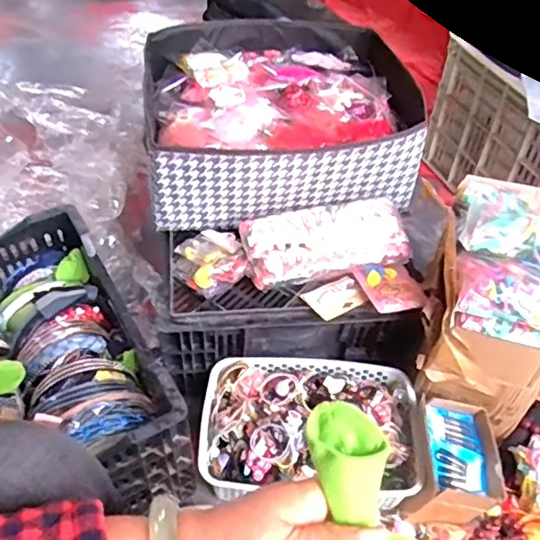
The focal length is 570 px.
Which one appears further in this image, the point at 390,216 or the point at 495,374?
the point at 390,216

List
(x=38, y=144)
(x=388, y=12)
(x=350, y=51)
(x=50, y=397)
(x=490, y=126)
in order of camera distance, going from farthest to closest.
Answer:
(x=388, y=12) → (x=38, y=144) → (x=490, y=126) → (x=350, y=51) → (x=50, y=397)

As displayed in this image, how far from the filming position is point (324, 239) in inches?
31.15

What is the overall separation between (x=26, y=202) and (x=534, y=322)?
37.55 inches

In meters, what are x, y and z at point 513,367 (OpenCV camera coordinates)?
(0.304, 0.122, 0.711)

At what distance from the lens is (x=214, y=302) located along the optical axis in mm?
793

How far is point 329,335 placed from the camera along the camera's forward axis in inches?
33.48

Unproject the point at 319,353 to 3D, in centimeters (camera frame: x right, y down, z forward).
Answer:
(7.6, 12.8, 87.4)

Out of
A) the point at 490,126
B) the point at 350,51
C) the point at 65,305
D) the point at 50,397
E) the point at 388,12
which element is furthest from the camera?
the point at 388,12

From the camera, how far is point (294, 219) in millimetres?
804

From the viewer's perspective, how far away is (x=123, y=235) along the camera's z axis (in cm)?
112.9

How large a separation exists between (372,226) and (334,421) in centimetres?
51.9

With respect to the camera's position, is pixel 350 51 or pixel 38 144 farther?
pixel 38 144

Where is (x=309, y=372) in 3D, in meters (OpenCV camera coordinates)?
(0.059, 0.152, 0.847)

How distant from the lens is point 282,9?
1526 mm

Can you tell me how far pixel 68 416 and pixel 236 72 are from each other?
550mm

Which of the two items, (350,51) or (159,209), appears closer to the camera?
(159,209)

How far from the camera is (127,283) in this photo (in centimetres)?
105.0

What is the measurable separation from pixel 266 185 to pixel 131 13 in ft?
4.33

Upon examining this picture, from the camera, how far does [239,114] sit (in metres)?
0.80

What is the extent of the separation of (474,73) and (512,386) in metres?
0.67

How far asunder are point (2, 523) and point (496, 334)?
604mm

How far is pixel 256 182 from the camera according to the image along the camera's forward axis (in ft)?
2.60
